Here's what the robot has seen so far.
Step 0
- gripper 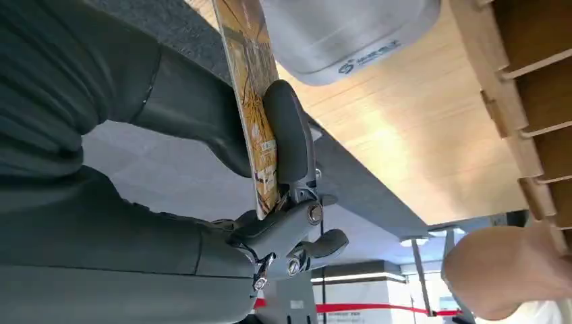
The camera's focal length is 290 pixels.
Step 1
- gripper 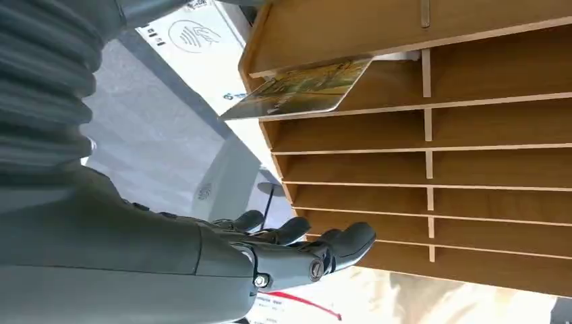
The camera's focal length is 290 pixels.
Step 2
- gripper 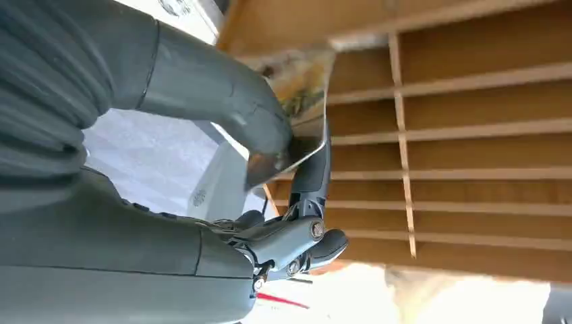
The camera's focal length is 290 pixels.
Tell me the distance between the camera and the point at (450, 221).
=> 0.204m
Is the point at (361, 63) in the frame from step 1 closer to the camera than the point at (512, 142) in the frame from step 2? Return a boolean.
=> true
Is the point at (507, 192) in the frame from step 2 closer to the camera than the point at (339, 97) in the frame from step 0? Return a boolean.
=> true
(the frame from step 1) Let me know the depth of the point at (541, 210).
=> 0.164m
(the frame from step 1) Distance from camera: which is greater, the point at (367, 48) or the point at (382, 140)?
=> the point at (382, 140)
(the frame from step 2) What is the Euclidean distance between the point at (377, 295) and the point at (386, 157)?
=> 0.540m
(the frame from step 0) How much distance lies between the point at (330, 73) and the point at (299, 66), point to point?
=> 0.020m
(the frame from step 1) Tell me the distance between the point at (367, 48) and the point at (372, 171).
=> 0.081m
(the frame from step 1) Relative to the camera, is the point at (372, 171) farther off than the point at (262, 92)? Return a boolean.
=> true
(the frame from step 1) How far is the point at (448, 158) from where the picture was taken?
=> 0.175m
